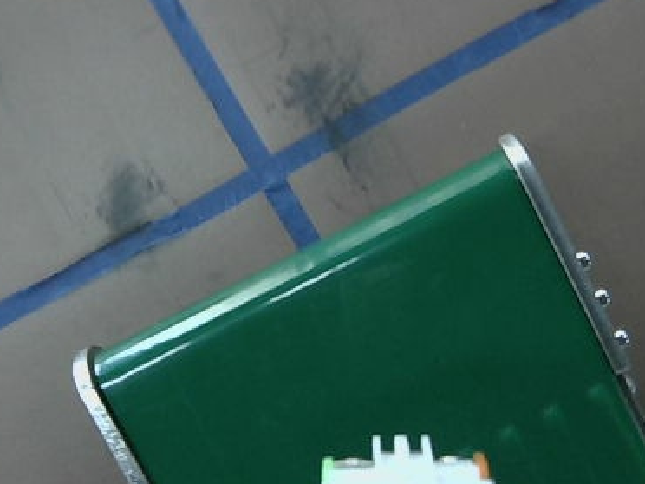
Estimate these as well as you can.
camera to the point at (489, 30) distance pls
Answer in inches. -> 12.2 in.
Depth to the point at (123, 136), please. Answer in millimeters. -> 322 mm.
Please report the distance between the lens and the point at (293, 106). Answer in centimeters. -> 31.7 cm.
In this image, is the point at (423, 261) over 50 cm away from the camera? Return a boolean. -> False
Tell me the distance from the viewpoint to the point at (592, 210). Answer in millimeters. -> 315 mm.
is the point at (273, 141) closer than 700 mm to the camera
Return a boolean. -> True
